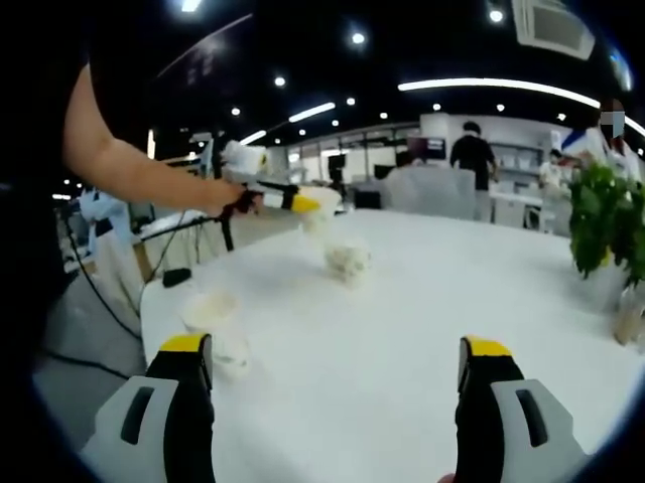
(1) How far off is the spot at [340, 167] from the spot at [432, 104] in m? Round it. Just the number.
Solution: 2.8
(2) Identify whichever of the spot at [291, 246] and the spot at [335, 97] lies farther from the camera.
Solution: spot at [335, 97]
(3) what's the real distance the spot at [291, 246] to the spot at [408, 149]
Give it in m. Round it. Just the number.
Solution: 2.7
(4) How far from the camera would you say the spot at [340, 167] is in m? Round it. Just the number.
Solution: 4.7
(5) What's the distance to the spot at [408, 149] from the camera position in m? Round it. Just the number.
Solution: 2.7
